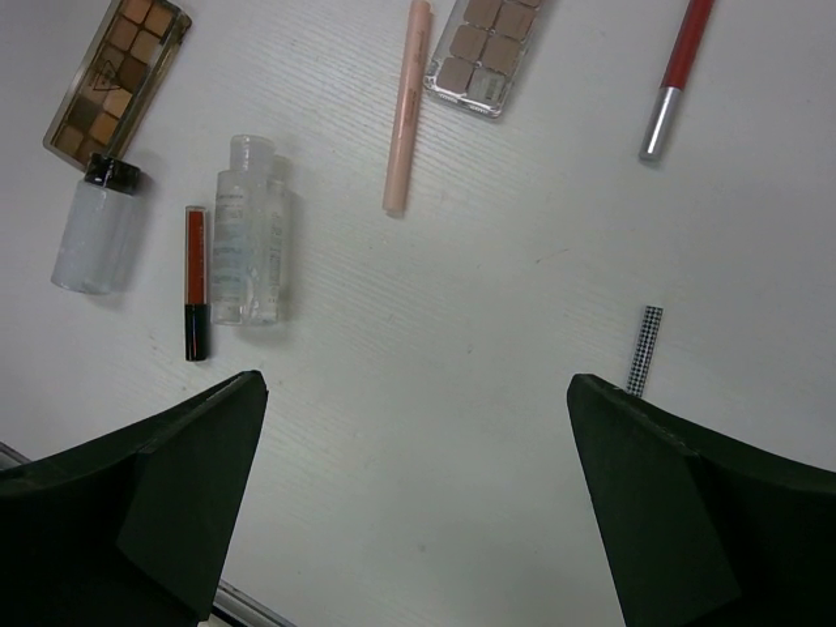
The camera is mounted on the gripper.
**Question:** If detections are sorted by top-left-origin y in descending order, which comes first, the smaller bottle seen at (102, 212) or the tan palette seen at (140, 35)?
**Answer:** the smaller bottle

**Question:** If this photo were mirrored side-to-side, on which side of centre would the tan palette be: right or left?
**Answer:** right

**Question:** If the picture were mirrored top-to-bottom, would the tan palette then sit nearer the bottom edge than the smaller bottle seen at (102, 212)?
**Answer:** yes

**Question:** Suppose two copies of the tan palette slid sideways at the same speed in opposite directions. Which way, left or right, is the one that exits the photo first going?
**Answer:** left

